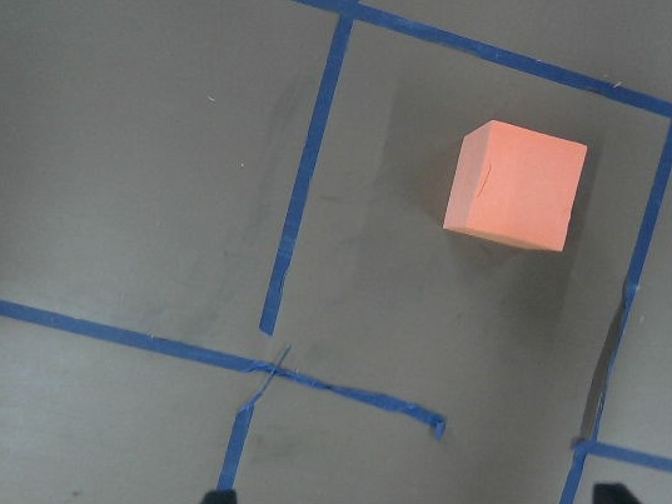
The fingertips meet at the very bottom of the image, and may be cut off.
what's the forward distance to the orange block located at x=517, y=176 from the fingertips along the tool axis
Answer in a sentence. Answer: In the pointing direction, the distance still to close between the jaws and the orange block located at x=517, y=176 is 18.0 centimeters.
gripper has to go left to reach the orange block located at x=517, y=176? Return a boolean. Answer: false
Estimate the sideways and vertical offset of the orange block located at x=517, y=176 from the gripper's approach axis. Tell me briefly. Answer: You'd move 7.2 centimeters right and 10.6 centimeters up.
